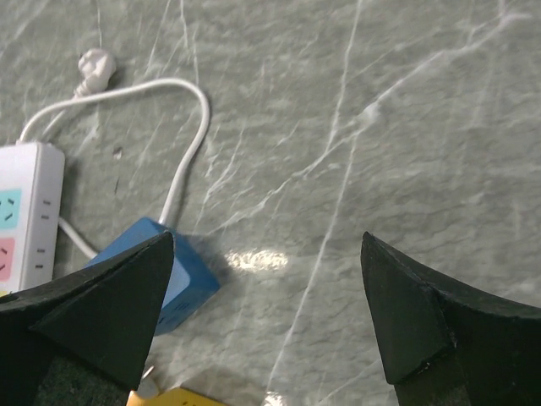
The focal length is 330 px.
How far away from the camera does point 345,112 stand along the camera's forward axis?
0.279 m

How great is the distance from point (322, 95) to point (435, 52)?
0.329 ft

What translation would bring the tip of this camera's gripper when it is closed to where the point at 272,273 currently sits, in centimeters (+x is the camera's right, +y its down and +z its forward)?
(0.2, 3.7, 10.7)

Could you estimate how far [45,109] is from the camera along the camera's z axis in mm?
319

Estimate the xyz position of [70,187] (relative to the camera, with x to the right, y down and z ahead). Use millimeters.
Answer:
(-197, -13, 316)

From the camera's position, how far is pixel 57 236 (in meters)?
0.304

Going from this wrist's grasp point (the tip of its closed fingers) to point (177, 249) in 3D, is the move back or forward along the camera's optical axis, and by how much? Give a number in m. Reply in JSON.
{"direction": "forward", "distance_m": 0.082}

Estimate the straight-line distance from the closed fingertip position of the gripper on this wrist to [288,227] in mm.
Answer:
115

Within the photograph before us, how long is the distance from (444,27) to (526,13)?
62 millimetres

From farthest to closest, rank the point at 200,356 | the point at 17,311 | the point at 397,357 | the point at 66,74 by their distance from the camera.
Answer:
the point at 66,74 → the point at 200,356 → the point at 397,357 → the point at 17,311

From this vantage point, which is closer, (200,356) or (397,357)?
(397,357)

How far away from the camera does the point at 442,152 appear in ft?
0.834

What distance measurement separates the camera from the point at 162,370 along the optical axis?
254mm

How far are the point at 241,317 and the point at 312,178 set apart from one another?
0.398 ft

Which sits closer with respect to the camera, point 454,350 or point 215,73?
point 454,350

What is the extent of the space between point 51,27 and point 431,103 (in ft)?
1.375

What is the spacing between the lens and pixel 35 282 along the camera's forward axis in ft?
0.892

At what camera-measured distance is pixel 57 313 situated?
0.246 feet

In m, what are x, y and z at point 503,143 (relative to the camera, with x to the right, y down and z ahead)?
(0.170, -0.043, 0.247)

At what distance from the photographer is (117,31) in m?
0.358

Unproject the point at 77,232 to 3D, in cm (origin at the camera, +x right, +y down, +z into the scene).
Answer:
(-18.2, 2.8, 30.1)

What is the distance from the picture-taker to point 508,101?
254 millimetres

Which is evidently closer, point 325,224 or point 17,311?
point 17,311

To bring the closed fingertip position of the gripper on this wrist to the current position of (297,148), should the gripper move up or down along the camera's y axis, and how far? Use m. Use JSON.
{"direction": "up", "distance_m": 0.063}

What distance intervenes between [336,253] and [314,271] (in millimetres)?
22

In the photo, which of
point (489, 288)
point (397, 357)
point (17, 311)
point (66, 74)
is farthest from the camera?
point (66, 74)

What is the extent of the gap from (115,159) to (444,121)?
0.954 feet
